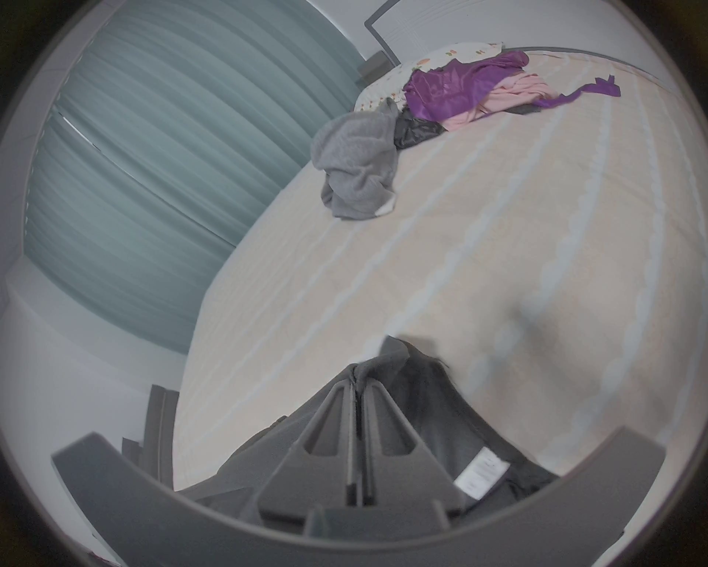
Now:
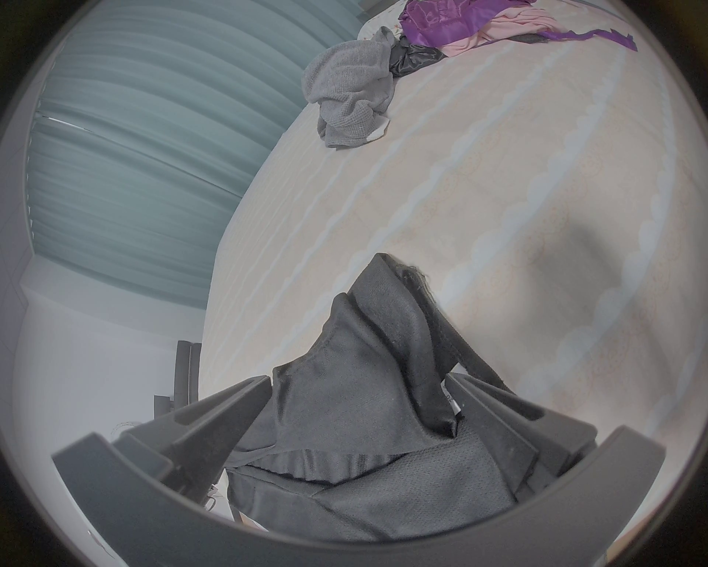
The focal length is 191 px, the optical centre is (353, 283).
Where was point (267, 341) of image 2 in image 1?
[264, 415]
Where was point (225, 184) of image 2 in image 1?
[219, 232]
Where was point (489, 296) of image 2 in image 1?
[512, 383]
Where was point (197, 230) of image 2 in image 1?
[186, 273]
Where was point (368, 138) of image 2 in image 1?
[377, 213]
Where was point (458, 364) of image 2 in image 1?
[485, 448]
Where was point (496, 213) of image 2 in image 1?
[513, 303]
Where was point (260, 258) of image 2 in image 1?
[256, 321]
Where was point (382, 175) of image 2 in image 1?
[395, 254]
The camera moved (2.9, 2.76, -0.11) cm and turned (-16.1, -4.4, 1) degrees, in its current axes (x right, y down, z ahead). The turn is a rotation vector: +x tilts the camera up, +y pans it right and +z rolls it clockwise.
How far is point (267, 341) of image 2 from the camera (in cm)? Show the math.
Match in image 1: (264, 415)
Lens distortion: too large to triangulate
Depth ~ 26.6 cm
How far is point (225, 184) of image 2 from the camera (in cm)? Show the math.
Match in image 1: (219, 232)
Lens distortion: too large to triangulate
Depth ~ 115.1 cm
